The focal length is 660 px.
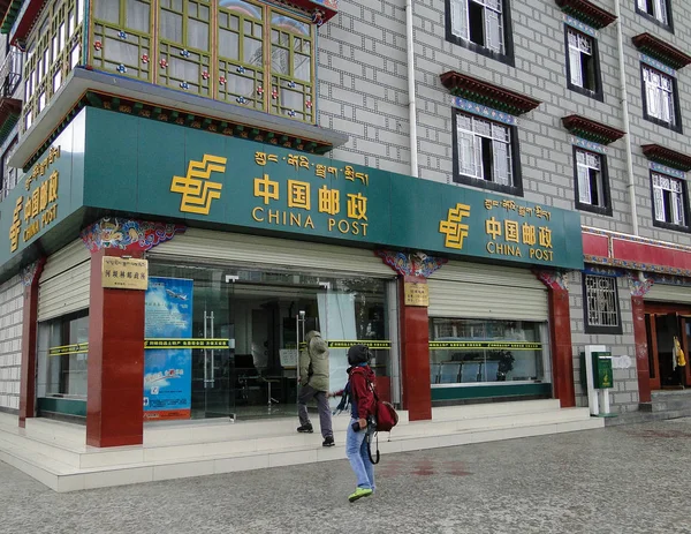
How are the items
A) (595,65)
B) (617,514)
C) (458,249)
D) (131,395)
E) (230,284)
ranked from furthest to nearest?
(595,65) > (458,249) > (230,284) > (131,395) > (617,514)

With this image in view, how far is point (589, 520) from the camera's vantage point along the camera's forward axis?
20.1 feet

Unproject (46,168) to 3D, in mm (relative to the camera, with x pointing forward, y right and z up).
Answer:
(10000, -4500, 1474)

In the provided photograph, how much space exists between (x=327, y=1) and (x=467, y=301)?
6.19 m

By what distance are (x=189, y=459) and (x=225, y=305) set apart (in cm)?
253

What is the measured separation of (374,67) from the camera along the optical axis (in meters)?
12.7

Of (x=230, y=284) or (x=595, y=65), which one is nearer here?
(x=230, y=284)

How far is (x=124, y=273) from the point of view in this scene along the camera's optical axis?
901cm

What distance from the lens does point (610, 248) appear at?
52.4ft

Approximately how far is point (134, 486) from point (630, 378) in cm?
1261

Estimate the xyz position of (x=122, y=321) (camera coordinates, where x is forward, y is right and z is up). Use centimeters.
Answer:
(894, -300, -73)

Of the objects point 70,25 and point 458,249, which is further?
point 458,249

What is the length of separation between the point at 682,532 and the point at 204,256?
695 centimetres

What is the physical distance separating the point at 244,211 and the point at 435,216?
3912 millimetres

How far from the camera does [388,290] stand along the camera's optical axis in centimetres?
1218

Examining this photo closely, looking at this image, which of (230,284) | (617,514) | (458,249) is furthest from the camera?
(458,249)

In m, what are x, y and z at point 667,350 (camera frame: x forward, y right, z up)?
(18.97, 9.19, -2.37)

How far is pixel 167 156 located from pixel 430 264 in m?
5.40

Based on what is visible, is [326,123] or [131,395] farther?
[326,123]

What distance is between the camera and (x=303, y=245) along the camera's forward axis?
10945mm

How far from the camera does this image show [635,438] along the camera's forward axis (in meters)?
12.1

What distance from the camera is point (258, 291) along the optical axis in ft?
37.1

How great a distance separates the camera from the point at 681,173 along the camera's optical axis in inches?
756
